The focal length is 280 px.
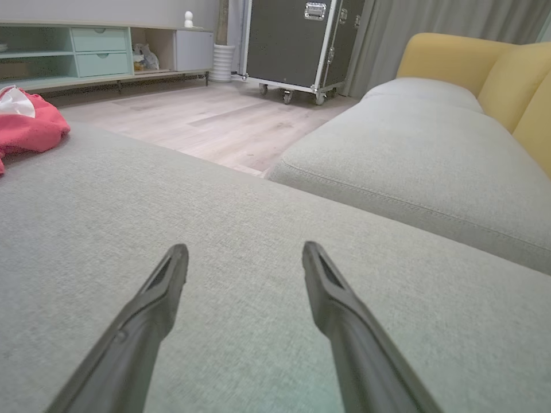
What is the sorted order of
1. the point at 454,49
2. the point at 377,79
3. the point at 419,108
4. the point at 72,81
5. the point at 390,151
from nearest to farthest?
the point at 390,151, the point at 419,108, the point at 72,81, the point at 454,49, the point at 377,79

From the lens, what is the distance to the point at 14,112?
31.4cm

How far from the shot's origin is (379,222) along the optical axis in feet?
1.066

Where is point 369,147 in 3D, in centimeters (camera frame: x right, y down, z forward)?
(18.2, -11.6, 59.2)

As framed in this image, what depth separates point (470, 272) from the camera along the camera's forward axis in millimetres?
266

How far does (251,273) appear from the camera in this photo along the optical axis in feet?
0.669

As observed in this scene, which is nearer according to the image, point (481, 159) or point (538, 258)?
point (538, 258)

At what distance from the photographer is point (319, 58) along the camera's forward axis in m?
2.368

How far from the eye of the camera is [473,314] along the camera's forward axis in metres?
0.213

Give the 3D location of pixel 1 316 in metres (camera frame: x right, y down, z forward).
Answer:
(-0.166, 0.066, 0.144)

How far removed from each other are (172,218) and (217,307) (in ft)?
0.359

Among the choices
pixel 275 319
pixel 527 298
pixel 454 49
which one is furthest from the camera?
pixel 454 49

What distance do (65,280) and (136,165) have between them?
0.671ft

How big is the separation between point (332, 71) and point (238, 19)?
5.057 ft

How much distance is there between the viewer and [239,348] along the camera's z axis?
153 millimetres

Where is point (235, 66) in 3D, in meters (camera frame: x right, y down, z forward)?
(-0.491, -1.694, 3.508)

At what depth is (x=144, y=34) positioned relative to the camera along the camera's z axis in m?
2.453

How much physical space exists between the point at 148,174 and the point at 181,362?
0.246 metres

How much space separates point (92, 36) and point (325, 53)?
1680 millimetres

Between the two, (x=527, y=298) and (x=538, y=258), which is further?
(x=538, y=258)

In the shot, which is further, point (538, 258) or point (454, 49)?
point (454, 49)

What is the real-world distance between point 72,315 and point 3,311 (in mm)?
44

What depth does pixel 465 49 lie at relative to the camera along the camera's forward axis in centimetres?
219.9
